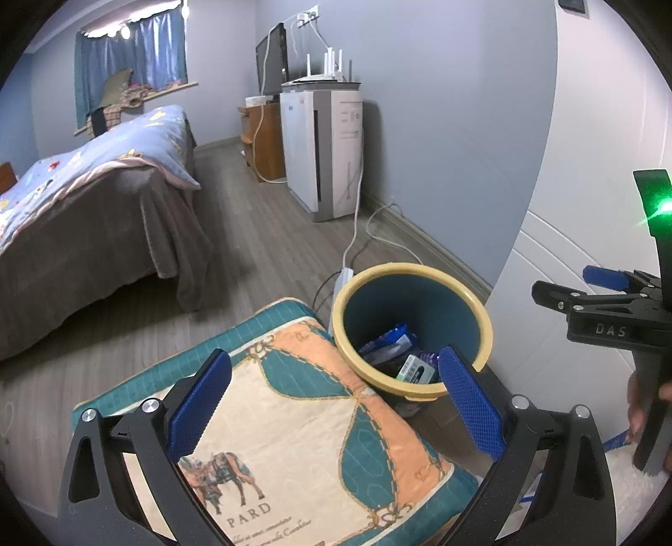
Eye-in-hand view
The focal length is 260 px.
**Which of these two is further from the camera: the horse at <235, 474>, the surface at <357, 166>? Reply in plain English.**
The surface at <357, 166> lies farther out.

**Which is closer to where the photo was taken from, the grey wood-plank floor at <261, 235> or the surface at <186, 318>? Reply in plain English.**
The surface at <186, 318> sits closer.

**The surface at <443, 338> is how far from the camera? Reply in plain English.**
That's 49.8 cm.

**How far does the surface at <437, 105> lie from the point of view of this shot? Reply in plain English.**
I'd estimate 62.5 cm.

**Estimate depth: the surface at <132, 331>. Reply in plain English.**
The surface at <132, 331> sits about 66.0 cm away.

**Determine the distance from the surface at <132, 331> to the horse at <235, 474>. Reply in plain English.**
Around 70.6 cm, point to point.

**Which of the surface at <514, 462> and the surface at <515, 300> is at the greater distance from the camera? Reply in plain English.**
The surface at <515, 300>.

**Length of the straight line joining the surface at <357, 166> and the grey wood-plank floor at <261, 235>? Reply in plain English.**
Around 50.4 cm.

